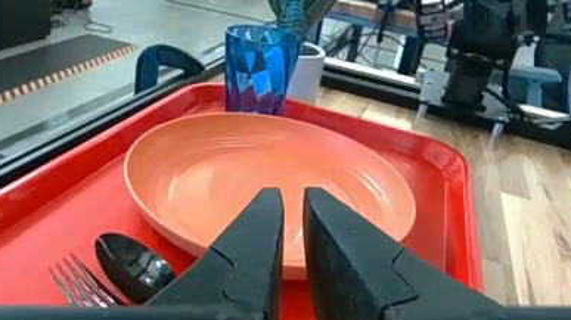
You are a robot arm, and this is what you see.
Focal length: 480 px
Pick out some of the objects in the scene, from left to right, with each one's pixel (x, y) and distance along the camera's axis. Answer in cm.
silver fork: [74, 280], 31.5 cm
blue chair: [151, 61], 69.6 cm
orange plate: [189, 177], 44.2 cm
blue plastic cup: [260, 61], 52.4 cm

